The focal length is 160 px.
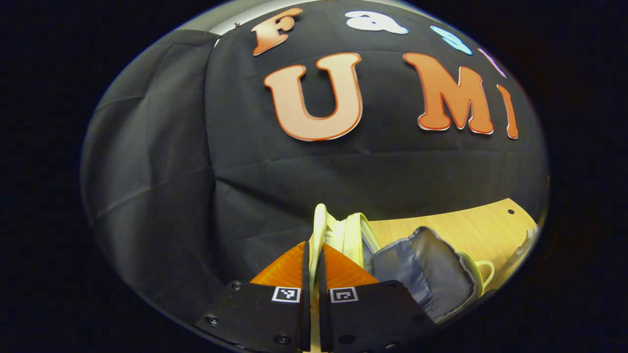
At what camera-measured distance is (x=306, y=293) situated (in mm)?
76

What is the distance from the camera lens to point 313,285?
91 mm

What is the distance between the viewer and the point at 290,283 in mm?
83
